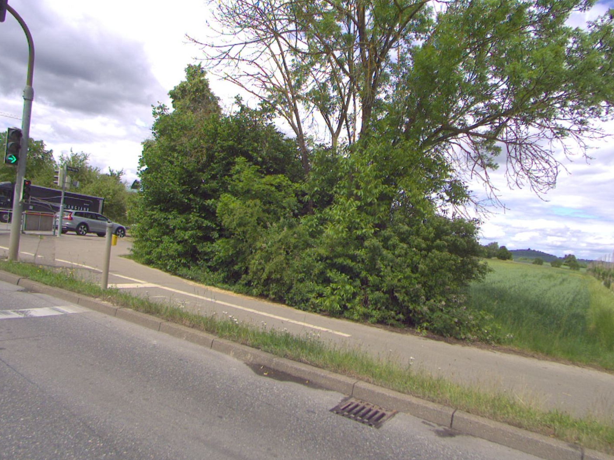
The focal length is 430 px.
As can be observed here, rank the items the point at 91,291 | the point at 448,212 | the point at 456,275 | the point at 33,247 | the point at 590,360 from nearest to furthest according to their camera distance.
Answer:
the point at 91,291 → the point at 590,360 → the point at 456,275 → the point at 448,212 → the point at 33,247

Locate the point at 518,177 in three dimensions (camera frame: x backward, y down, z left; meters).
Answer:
(-10.02, -1.16, -4.89)

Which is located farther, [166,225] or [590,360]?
[166,225]

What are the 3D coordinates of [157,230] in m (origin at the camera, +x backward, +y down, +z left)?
(-14.39, 0.00, 4.99)

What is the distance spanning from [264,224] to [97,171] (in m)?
49.3

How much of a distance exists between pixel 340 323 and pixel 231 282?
4.44 m

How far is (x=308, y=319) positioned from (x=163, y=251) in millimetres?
6566

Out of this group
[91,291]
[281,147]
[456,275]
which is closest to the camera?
[91,291]

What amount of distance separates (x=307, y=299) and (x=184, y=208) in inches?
267

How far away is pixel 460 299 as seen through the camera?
36.8ft

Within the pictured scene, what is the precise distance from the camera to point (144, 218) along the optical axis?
1565 cm

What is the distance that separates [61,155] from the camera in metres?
49.6

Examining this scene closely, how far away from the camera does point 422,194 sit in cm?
1087

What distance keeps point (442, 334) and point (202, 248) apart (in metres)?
7.32

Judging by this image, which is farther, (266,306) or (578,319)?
(578,319)

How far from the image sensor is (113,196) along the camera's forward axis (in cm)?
4909

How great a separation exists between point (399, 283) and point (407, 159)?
10.7 feet

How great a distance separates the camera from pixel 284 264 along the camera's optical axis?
10801 millimetres

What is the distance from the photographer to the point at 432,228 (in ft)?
35.3

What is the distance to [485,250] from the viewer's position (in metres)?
11.2

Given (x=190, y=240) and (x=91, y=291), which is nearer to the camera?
(x=91, y=291)

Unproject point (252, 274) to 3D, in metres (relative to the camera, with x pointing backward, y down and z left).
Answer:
(-10.95, 1.08, 1.40)

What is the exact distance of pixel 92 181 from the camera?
46376 millimetres
